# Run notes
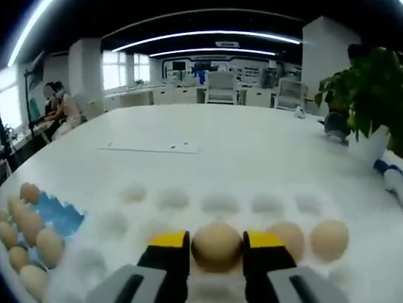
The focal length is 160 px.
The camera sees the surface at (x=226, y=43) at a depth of 16.4 feet.
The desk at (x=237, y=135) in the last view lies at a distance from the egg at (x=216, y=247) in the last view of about 1.2 feet.
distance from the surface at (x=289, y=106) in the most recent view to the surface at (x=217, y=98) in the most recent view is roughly 3.7 feet
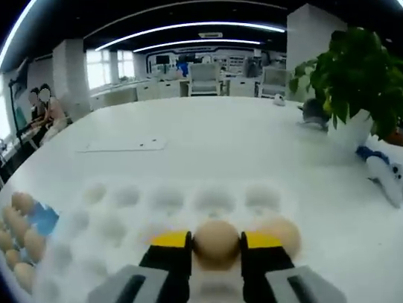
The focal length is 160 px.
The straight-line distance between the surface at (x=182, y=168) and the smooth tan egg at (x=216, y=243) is 0.6 feet.
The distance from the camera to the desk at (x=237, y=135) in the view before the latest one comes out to 1.4 feet.
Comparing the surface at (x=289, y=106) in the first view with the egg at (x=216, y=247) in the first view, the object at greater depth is the surface at (x=289, y=106) in the first view.
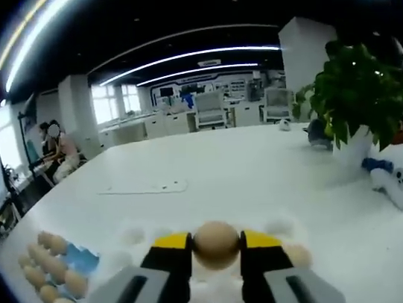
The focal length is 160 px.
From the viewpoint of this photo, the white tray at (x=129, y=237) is 0.7 feet away.
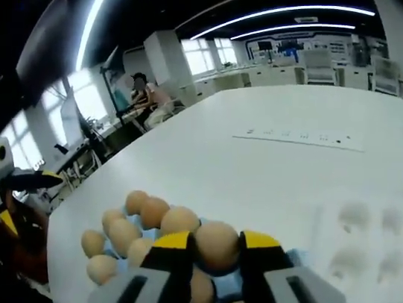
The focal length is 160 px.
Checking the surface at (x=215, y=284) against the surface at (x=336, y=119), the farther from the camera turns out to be the surface at (x=336, y=119).
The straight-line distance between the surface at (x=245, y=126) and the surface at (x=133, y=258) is 1.2 feet.
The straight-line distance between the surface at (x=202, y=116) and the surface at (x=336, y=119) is 1.5 feet.
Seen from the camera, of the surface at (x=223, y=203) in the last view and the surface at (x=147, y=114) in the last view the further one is the surface at (x=147, y=114) in the last view.
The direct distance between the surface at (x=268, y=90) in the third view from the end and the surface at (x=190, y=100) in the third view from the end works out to 6.1 feet.
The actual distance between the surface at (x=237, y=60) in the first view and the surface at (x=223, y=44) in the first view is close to 3.0 feet.
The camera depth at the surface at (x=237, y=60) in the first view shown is 18.3 feet.
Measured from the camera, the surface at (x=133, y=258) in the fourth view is 0.3 feet away.
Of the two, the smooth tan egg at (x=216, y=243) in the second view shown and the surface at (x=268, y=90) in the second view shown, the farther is the surface at (x=268, y=90) in the second view shown.
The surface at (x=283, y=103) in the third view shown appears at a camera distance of 7.2 feet.
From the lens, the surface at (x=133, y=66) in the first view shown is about 17.4 feet away.
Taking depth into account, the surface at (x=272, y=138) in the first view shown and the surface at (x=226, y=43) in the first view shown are 20.5 feet apart.
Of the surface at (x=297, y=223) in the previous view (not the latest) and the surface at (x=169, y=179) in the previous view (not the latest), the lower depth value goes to the surface at (x=297, y=223) in the previous view (not the latest).
